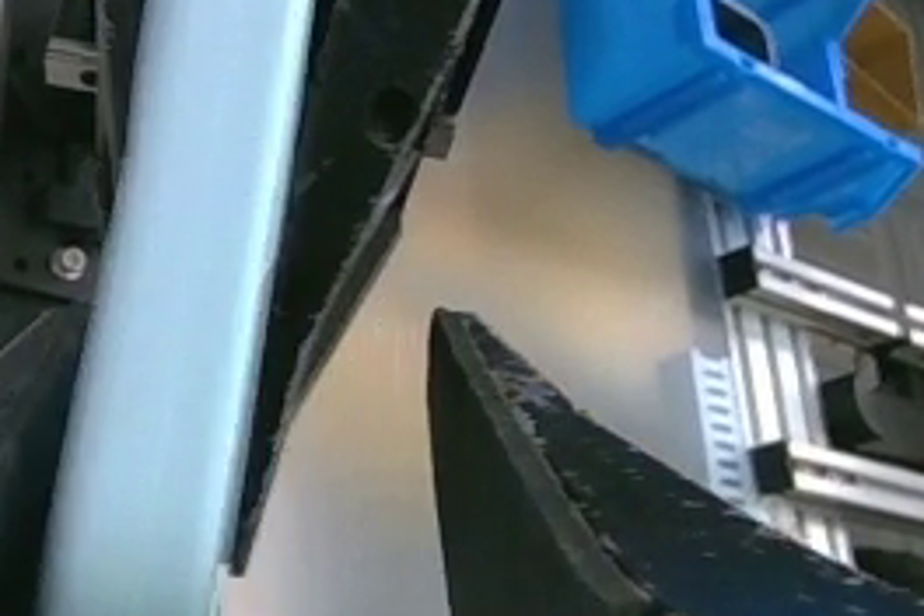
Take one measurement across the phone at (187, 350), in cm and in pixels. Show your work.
True size ≈ 1.4 cm
Edge pixels: (86, 333), (262, 363)
Size in pixels = √((262 - 86)² + (363 - 333)²) = 179 px
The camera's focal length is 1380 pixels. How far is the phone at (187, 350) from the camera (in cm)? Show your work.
Distance from the camera = focal length · true size / size in pixels = 1380 · 1.4 / 179 = 10.8 cm
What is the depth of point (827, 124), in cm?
81.8
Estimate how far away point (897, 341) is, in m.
0.947
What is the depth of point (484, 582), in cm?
11.3
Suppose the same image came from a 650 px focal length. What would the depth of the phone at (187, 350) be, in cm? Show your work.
Distance from the camera = focal length · true size / size in pixels = 650 · 1.4 / 179 = 5.1 cm
